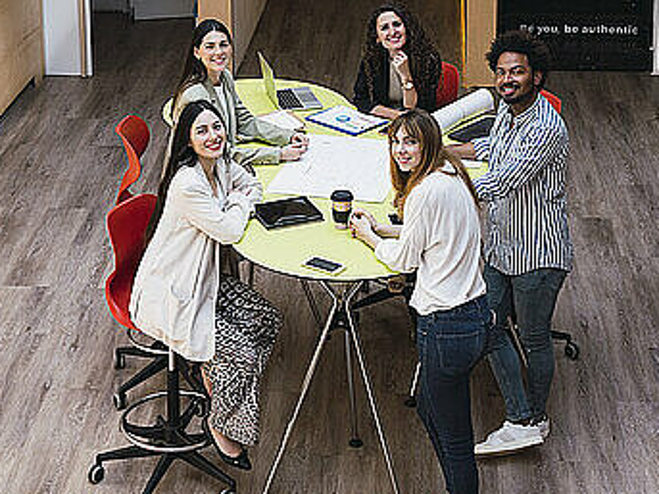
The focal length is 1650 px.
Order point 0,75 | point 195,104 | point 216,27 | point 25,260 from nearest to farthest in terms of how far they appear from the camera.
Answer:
point 195,104
point 216,27
point 25,260
point 0,75

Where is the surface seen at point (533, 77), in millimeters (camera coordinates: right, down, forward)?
(747, -621, 6036)

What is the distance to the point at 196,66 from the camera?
702 centimetres

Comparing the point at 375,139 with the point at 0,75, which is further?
the point at 0,75

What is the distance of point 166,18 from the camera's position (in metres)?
13.6

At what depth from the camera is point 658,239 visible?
8672mm

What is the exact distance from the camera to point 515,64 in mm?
6006

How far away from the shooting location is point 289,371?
720 centimetres

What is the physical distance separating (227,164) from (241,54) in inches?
232

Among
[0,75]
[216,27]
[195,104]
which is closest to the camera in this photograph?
[195,104]

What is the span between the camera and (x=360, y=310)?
25.5 feet

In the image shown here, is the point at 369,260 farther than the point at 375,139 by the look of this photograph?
No

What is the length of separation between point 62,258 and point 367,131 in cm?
192

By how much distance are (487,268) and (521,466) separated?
2.57 ft

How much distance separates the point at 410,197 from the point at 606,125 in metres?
5.45

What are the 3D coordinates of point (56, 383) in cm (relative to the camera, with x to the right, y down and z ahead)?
(-117, 58, 710)

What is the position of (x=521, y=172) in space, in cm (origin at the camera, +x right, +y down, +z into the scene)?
(71, -28, 606)

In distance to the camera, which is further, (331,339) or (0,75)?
(0,75)

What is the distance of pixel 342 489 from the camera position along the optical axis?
20.5 ft

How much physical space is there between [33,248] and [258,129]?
72.5 inches

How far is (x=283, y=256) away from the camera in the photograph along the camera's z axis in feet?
19.8

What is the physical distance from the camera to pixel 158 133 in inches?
412

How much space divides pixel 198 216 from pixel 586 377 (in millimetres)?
2161
